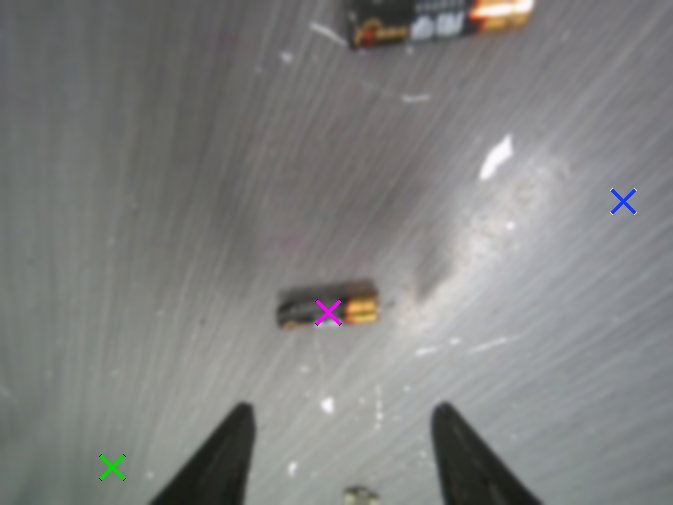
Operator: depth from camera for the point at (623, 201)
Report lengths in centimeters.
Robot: Approximately 8.5cm.
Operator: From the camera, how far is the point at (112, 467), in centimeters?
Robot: Roughly 24.1cm from the viewpoint.
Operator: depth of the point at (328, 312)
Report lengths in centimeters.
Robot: Approximately 11.4cm.
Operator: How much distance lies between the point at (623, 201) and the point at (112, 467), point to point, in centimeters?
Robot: Around 36.8cm.
